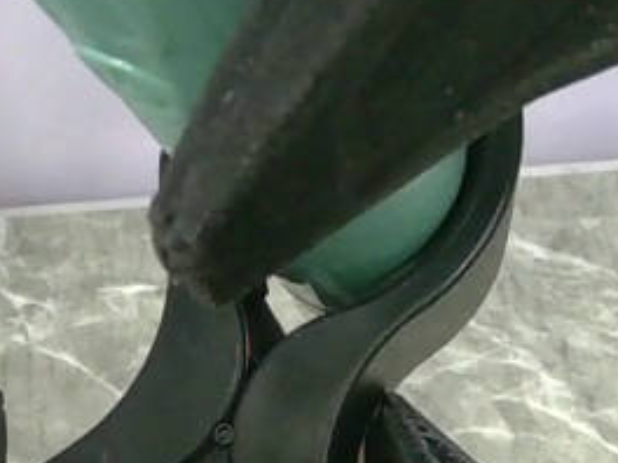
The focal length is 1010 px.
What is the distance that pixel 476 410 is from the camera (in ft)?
1.57

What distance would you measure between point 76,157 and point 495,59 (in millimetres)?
557

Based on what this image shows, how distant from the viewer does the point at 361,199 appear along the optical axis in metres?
0.07

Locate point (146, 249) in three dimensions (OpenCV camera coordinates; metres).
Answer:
(-0.091, 0.010, 0.559)

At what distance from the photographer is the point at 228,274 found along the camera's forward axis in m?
0.07

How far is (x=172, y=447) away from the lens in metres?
0.12

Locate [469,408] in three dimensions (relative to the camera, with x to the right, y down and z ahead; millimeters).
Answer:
(75, 84, 480)

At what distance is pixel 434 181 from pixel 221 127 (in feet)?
0.19

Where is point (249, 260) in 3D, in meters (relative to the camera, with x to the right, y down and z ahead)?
(-0.004, 0.002, 0.069)

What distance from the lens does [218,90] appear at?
0.201 feet

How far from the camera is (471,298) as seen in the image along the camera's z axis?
0.13 metres

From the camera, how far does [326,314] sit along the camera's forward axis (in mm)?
122

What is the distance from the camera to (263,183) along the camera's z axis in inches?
2.45

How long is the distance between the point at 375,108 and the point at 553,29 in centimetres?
1.7

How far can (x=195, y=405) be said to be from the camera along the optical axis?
12.2 centimetres

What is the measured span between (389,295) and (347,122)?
2.43 inches

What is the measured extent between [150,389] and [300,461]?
0.069 feet
